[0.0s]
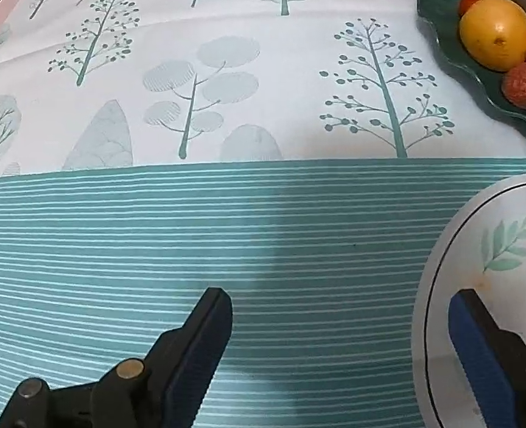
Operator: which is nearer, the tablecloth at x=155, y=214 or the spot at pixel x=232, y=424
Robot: the spot at pixel x=232, y=424
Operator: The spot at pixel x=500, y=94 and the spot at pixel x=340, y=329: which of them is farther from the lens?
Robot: the spot at pixel x=500, y=94
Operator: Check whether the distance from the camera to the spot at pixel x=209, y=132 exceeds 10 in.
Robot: no
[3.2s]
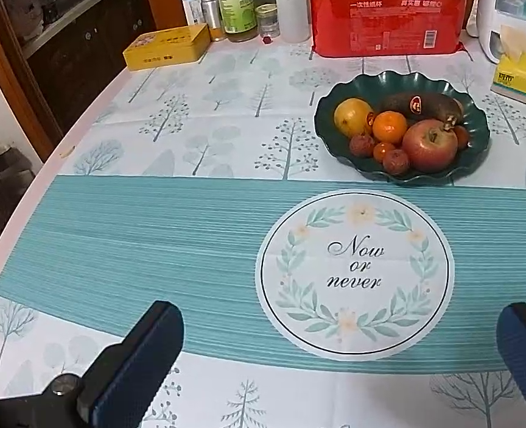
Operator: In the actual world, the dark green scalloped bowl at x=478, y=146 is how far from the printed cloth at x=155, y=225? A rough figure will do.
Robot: roughly 17 in
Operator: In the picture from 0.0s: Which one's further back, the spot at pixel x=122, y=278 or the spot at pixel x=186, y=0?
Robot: the spot at pixel x=186, y=0
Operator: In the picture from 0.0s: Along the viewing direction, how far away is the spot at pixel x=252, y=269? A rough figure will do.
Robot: roughly 7 in
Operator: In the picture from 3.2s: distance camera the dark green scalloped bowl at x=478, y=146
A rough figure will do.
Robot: roughly 16 in
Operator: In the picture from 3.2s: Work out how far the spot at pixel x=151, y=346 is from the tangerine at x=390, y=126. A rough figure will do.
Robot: roughly 16 in
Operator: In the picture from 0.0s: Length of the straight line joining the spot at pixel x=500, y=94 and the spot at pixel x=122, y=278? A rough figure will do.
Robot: roughly 10 in
